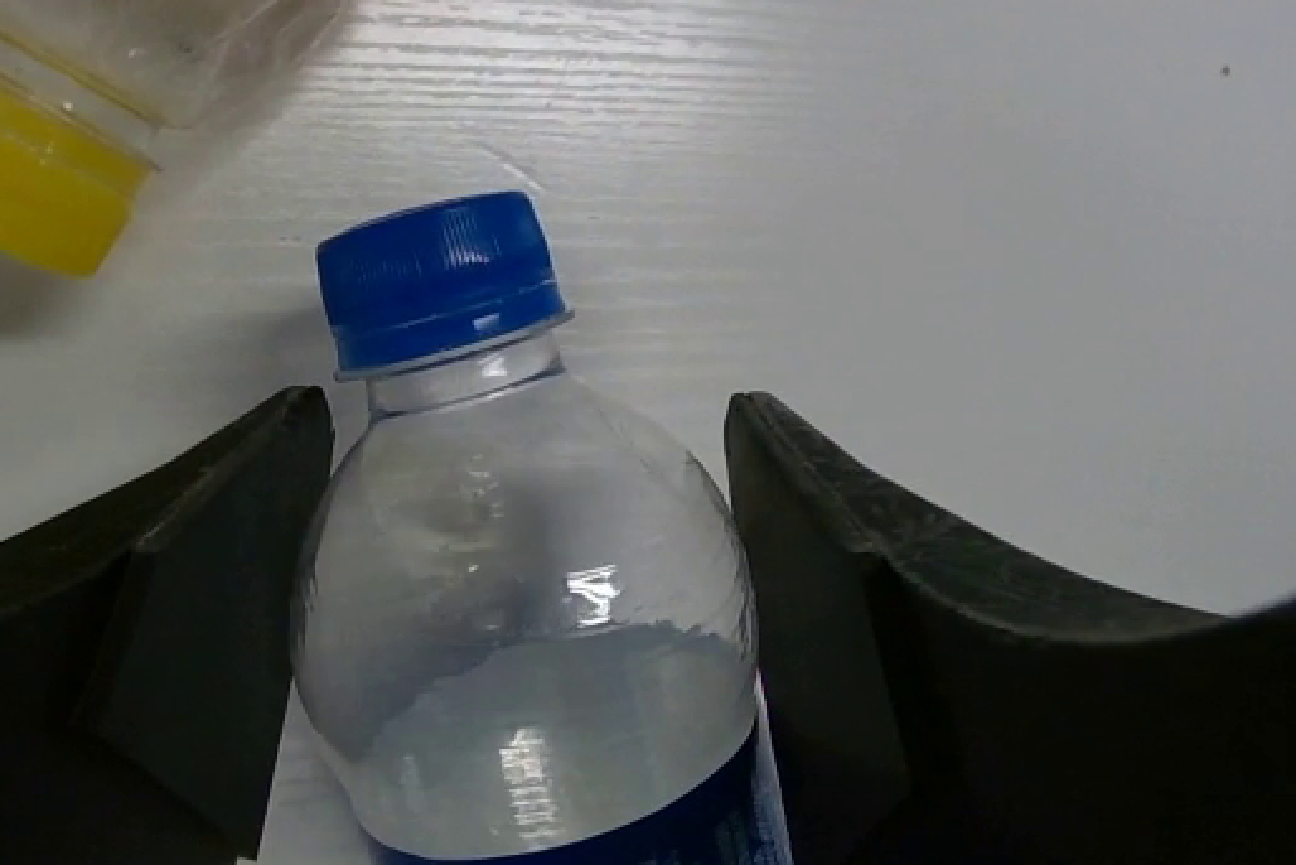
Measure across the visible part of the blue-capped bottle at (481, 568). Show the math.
Real size ≈ 5.4 cm
Edges: (302, 595), (731, 531)
Size in the image = √((731 − 302)² + (595 − 531)²) = 434 px
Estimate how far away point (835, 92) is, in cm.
20.4
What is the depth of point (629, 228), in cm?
18.6
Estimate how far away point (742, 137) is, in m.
0.196
